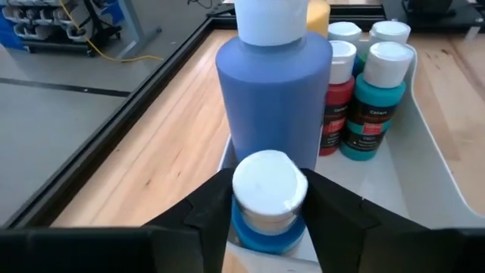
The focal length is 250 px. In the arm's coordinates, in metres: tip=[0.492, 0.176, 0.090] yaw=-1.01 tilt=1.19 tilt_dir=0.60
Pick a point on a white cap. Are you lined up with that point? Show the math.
White cap: pixel (271, 19)
Spot straight below the gripper: (267, 181)
Error right in the picture ≈ 0.007 m
Error up in the picture ≈ 0.022 m
Picture right, in the arm's axes = (cos(yaw), sin(yaw)) = (cos(-1.01), sin(-1.01)) = (0.532, -0.847)
Picture up, in the arm's axes = (-sin(yaw), cos(yaw)) = (0.847, 0.532)
Move = error right · picture right + error up · picture up = 0.007 · (0.532, -0.847) + 0.022 · (0.847, 0.532) = (0.022, 0.006) m
New position = tip + move = (0.492, 0.176) + (0.022, 0.006) = (0.514, 0.182) m
Distance to move = √(0.022² + 0.006²) = 0.023 m
Lined up (within 0.02 m)? 0.023 ≥ 0.02, so no
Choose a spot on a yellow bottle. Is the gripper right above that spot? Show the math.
Yellow bottle: pixel (320, 23)
Spot straight below the gripper: (267, 181)
Error right in the picture ≈ 0.038 m
Error up in the picture ≈ 0.073 m
Picture right, in the arm's axes = (cos(yaw), sin(yaw)) = (cos(-1.01), sin(-1.01)) = (0.532, -0.847)
Picture up, in the arm's axes = (-sin(yaw), cos(yaw)) = (0.847, 0.532)
Move = error right · picture right + error up · picture up = 0.038 · (0.532, -0.847) + 0.073 · (0.847, 0.532) = (0.082, 0.007) m
New position = tip + move = (0.492, 0.176) + (0.082, 0.007) = (0.574, 0.183) m
Distance to move = √(0.082² + 0.007²) = 0.082 m
Lined up (within 0.02 m)? 0.082 ≥ 0.02, so no
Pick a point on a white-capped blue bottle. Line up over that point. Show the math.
White-capped blue bottle: pixel (273, 61)
Spot straight below the gripper: (267, 181)
Error right in the picture ≈ 0.006 m
Error up in the picture ≈ 0.020 m
Picture right, in the arm's axes = (cos(yaw), sin(yaw)) = (cos(-1.01), sin(-1.01)) = (0.532, -0.847)
Picture up, in the arm's axes = (-sin(yaw), cos(yaw)) = (0.847, 0.532)
Move = error right · picture right + error up · picture up = 0.006 · (0.532, -0.847) + 0.020 · (0.847, 0.532) = (0.020, 0.006) m
New position = tip + move = (0.492, 0.176) + (0.020, 0.006) = (0.512, 0.182) m
Distance to move = √(0.020² + 0.006²) = 0.021 m
Lined up to begin with (within 0.02 m)? 0.021 ≥ 0.02, so no
